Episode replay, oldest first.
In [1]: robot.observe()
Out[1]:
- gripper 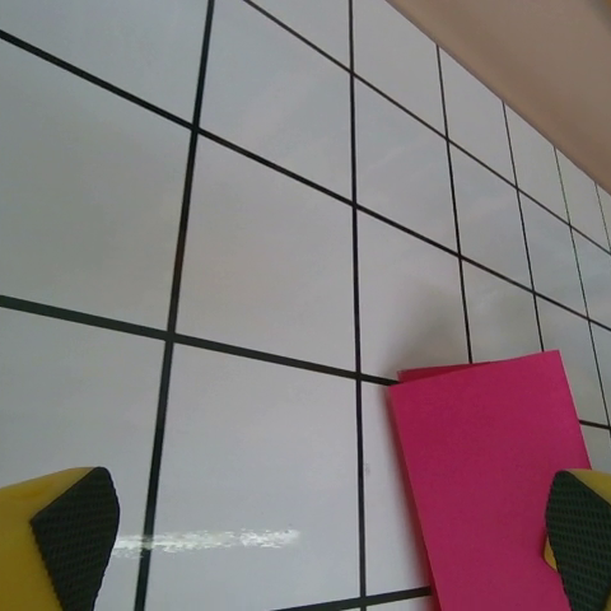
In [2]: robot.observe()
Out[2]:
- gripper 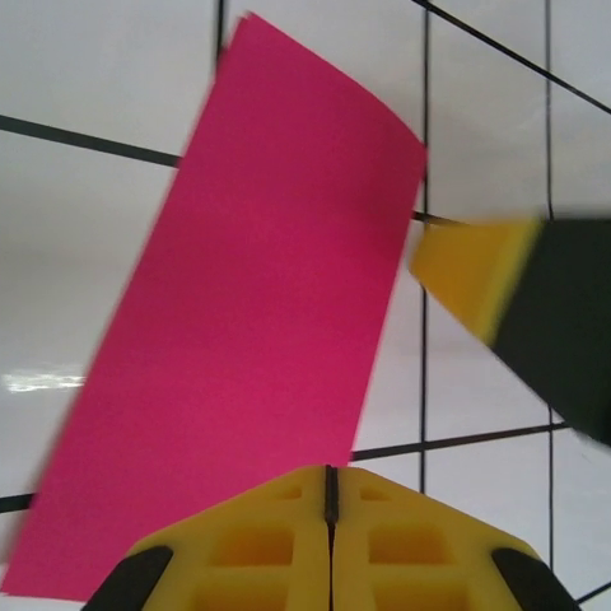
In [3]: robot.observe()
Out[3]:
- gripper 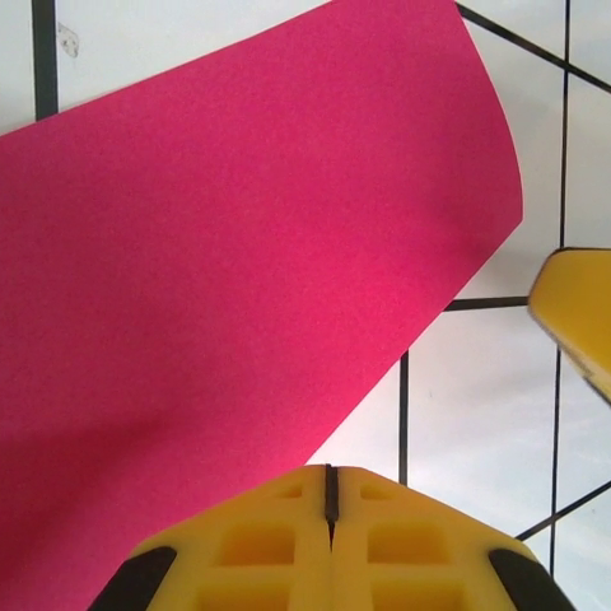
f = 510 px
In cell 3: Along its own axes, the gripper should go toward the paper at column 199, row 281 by 3.1 centimetres to the left and 2.6 centimetres up.
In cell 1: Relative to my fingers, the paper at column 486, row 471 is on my right.
